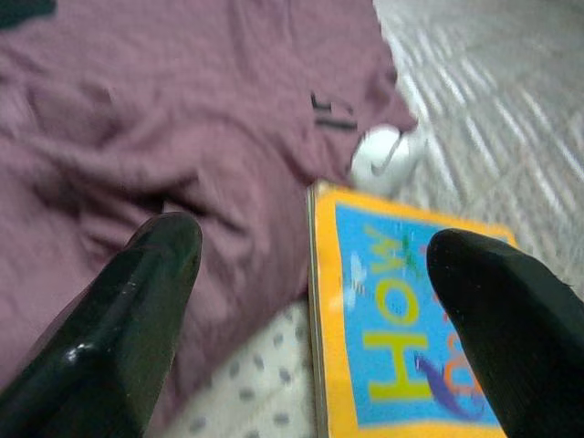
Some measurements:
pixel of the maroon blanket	165,119
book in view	yes
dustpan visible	no
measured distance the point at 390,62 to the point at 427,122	3 inches
